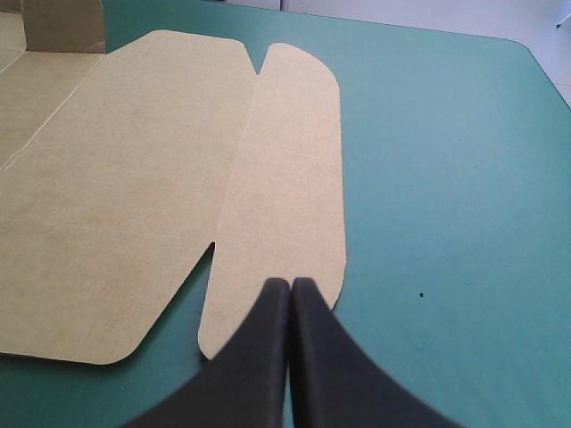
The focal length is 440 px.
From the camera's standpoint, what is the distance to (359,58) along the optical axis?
24.17 inches

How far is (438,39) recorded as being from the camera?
0.69 meters

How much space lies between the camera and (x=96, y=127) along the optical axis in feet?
1.41

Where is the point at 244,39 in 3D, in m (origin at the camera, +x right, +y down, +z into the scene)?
(-0.057, -0.216, 0.621)

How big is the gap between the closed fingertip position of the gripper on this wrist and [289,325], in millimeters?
25

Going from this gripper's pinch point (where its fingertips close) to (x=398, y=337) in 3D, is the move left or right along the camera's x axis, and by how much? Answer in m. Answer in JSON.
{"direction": "right", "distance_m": 0.075}

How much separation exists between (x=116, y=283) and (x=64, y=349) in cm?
5.1

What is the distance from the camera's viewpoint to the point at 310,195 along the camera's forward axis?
1.293 feet

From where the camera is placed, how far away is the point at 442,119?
513 mm

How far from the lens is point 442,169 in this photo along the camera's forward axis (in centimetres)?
44.2

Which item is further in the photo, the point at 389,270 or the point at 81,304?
the point at 389,270

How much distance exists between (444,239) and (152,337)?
241 mm

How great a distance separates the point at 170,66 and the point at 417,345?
424 mm

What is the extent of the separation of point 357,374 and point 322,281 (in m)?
0.25

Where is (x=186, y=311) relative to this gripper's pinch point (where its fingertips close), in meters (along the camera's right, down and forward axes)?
(-0.066, 0.047, 0.171)

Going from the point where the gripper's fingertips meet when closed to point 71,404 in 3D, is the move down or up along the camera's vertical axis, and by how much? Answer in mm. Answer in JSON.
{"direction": "down", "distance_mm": 84}

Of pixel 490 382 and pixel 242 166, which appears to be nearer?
pixel 490 382

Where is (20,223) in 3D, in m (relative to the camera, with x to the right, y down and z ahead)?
(-0.198, 0.023, 0.332)

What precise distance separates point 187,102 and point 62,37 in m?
0.17

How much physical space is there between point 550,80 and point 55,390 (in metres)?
0.67

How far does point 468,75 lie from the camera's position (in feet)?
1.99

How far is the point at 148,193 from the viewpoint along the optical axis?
0.37m

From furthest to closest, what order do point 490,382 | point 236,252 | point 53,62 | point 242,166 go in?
point 53,62
point 242,166
point 236,252
point 490,382

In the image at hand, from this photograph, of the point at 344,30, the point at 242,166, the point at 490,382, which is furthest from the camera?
the point at 344,30

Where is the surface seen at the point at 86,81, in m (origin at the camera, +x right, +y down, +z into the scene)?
(-0.218, -0.123, 0.489)

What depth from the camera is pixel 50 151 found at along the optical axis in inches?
15.59

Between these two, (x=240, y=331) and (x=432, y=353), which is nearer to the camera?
(x=240, y=331)
